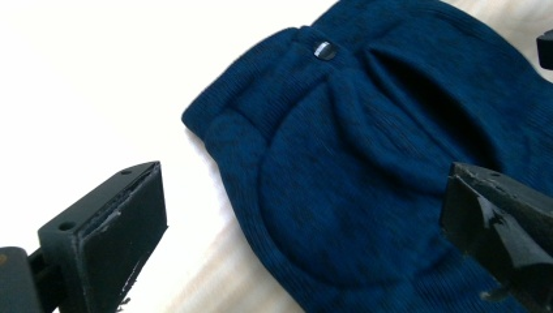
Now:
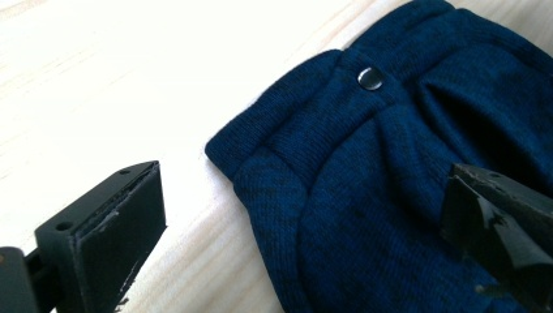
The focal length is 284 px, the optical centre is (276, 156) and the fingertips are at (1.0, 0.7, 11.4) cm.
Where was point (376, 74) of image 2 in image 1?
[331, 48]
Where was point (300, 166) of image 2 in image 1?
[260, 120]
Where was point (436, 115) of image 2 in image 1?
[381, 76]
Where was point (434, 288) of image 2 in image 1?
[383, 221]
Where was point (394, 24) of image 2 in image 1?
[347, 5]
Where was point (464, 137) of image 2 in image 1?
[407, 94]
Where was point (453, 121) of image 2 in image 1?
[397, 81]
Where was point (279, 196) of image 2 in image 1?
[242, 146]
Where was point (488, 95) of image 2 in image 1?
[425, 56]
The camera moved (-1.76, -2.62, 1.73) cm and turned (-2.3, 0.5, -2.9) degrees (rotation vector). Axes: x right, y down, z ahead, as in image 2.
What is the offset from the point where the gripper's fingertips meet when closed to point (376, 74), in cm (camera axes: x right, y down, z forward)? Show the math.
Match in image 1: (331, 48)
Lens distortion: small
Without the rotation = (331, 48) rotated by (2.3, -0.5, 2.9) degrees = (335, 38)
Shift in x = 335 − 376 = -41 px
Pixels from centre = 335 − 276 = 59 px
Depth = (focal length × move right − pixels from centre × move ahead) / shift = (284 × (-1.76) − 59 × 1.73) / (-41) = (-499.84 − 102.07) / (-41) = -601.91 / (-41) = 14.7 cm
Right of the camera = (x − centre x) × depth / focal length = (376 − 276) × 14.7 / 284 = 5.2 cm
Down from the camera = (y − centre y) × depth / focal length = (74 − 156) × 14.7 / 284 = -4.2 cm
Offset = (right, down, depth) − fingertips = (5.2, -4.2, 14.7) − (1.0, 0.7, 11.4) = (4.2, -4.9, 3.3) cm
Would the fingertips close on that exact spot? no
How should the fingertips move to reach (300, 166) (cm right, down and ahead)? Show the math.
Match in image 1: (260, 120)
Lens distortion: small
Without the rotation = (260, 120) rotated by (2.3, -0.5, 2.9) degrees = (260, 108)
Shift in y = 108 − 166 = -58 px
Pixels from centre = 108 − 156 = -48 px
Depth = (focal length × move down − pixels from centre × move ahead) / shift = (284 × (-2.62) − (-48) × 1.73) / (-58) = (-744.08 − (-83.04)) / (-58) = -661.04 / (-58) = 11.4 cm
Right of the camera = (x − centre x) × depth / focal length = (300 − 276) × 11.4 / 284 = 1.0 cm
Down from the camera = (y − centre y) × depth / focal length = (166 − 156) × 11.4 / 284 = 0.4 cm
Offset = (right, down, depth) − fingertips = (1.0, 0.4, 11.4) − (1.0, 0.7, 11.4) = (0.0, -0.3, 0.0) cm
Would the fingertips close on that exact spot? yes
